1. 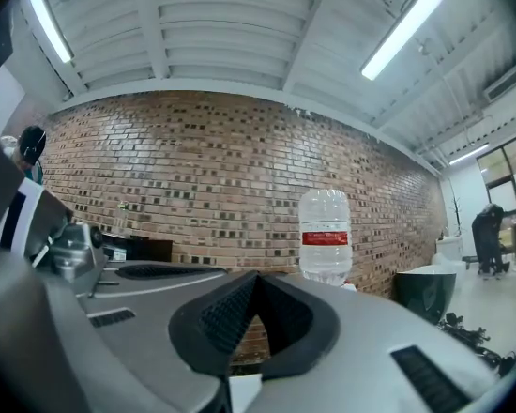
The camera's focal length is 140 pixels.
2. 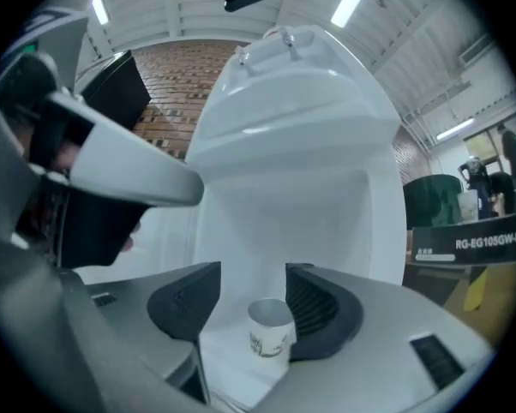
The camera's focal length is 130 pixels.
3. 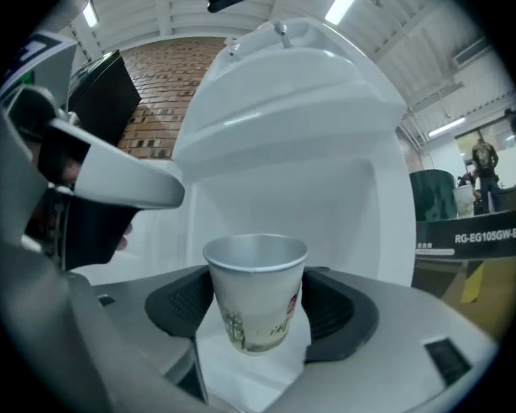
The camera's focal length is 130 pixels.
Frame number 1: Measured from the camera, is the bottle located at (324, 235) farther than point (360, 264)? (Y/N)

N

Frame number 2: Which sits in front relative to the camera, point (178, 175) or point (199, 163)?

point (178, 175)

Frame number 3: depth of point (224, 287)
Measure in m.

~0.061 m

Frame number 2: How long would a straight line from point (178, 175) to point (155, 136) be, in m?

~0.829 m

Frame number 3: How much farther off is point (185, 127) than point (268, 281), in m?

~0.114 m

